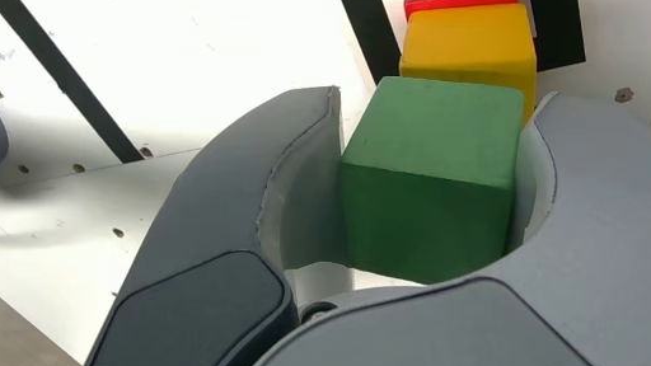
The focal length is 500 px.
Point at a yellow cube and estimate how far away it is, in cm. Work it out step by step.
Location: (482, 45)
Endpoints: (401, 63), (535, 63)
Apparent size = 535 - 401 = 134 px
True size ≈ 3.9 cm
Depth = focal length * true size / apparent size = 500 * 3.9 / 134 = 14.6 cm
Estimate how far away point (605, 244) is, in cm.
6.5
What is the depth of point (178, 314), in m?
0.07
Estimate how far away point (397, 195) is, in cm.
10.7
